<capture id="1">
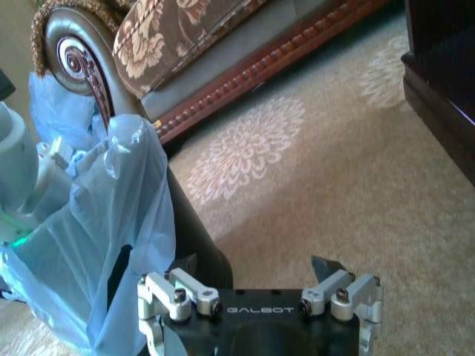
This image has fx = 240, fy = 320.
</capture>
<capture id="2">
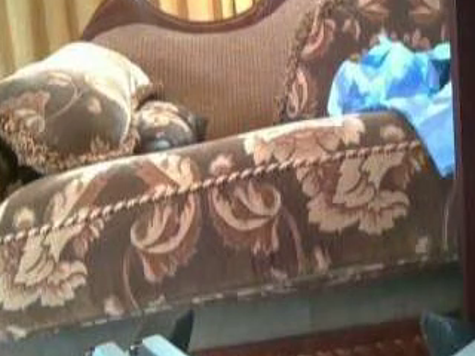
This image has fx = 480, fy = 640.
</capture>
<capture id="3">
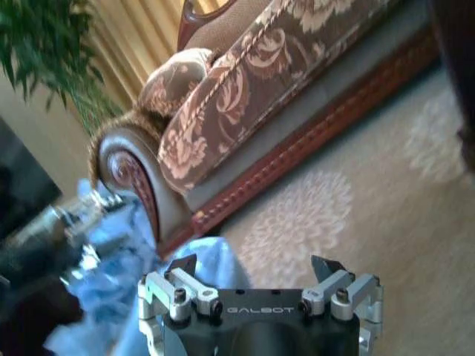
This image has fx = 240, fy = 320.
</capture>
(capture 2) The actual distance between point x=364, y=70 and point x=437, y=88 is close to 214 mm.
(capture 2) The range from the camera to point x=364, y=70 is 1273 mm.
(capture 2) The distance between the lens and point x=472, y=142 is 549 mm.
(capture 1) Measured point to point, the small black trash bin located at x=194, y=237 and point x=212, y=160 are 510 mm apart.
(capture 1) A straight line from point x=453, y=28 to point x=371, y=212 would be 310 mm long.
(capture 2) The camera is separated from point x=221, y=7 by 2384 mm.
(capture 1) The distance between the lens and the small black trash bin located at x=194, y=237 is 397 mm.
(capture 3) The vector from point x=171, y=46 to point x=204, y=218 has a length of 1934 mm.
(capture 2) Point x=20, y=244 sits 946 mm from the camera.
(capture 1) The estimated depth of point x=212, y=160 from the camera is 890 mm.
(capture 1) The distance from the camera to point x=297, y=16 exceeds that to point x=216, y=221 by 172 mm.
